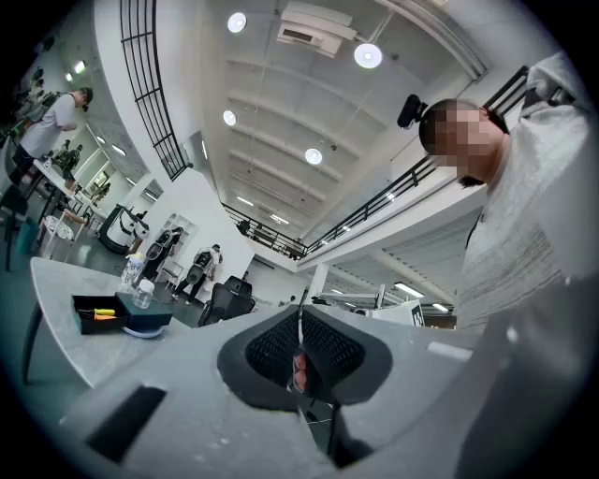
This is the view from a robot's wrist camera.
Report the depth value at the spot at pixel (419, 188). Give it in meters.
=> 1.370 m
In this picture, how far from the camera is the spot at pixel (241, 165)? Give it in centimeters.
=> 648.2 cm
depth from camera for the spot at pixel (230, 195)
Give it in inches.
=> 329.6 in
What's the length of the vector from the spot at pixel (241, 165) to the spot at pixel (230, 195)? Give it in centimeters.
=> 262.4 cm
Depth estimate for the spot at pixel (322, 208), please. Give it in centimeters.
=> 668.5 cm
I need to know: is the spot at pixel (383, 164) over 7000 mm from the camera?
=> Nope
